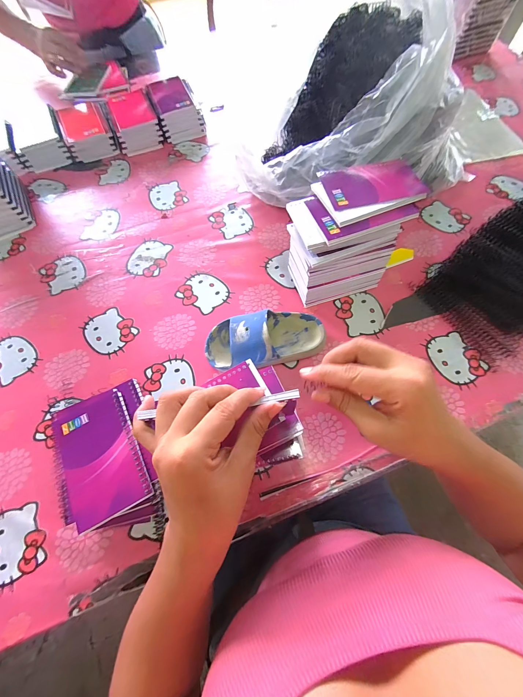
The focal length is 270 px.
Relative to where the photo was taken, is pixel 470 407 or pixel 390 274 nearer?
pixel 470 407

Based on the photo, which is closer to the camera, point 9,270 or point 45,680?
point 9,270

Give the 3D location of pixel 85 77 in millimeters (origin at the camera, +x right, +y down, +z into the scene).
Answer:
(-478, -739, 733)

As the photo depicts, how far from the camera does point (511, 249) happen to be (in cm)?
42.3

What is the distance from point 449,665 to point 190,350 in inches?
15.17

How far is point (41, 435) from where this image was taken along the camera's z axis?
0.38m

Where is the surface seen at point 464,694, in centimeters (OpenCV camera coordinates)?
(10.2, 17.4, 13.5)

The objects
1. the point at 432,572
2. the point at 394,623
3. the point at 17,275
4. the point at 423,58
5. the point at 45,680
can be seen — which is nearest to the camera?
the point at 394,623

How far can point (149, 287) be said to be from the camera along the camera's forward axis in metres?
0.47

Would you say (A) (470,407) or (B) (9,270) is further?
(B) (9,270)

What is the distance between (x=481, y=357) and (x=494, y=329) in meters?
0.05

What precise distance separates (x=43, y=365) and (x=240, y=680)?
17.71 inches

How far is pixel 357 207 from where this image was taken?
34.7 centimetres

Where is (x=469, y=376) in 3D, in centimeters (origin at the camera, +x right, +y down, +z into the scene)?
(30.0, 4.0, 38.8)

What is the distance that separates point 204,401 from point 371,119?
17.77 inches

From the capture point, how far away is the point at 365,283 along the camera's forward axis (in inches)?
17.35

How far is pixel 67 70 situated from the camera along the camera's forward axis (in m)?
0.69

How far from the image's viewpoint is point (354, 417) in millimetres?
213

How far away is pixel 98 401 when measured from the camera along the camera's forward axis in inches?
13.31

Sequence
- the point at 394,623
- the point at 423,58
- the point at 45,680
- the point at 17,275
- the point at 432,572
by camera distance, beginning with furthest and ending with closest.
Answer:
the point at 45,680, the point at 17,275, the point at 423,58, the point at 432,572, the point at 394,623

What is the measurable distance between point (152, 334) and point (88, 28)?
883 millimetres

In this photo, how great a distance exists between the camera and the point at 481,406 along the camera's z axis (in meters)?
0.37

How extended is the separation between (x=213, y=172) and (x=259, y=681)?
71.6 centimetres
